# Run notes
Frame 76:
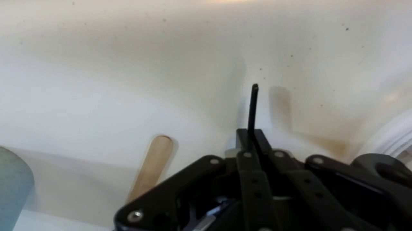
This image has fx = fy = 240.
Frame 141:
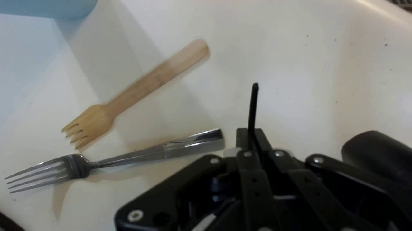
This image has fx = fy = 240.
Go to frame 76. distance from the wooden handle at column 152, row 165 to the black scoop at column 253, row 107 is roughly 9cm
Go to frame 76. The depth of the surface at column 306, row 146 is 19cm.
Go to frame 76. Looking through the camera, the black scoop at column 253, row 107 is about 16cm away.
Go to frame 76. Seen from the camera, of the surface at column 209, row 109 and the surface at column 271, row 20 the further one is the surface at column 209, row 109.
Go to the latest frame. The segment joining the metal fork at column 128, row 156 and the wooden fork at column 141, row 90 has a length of 6cm.
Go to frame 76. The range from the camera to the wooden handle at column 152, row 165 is 18cm.
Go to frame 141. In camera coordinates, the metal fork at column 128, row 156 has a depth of 22cm.
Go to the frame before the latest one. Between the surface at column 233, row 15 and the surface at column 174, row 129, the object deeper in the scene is the surface at column 174, row 129.
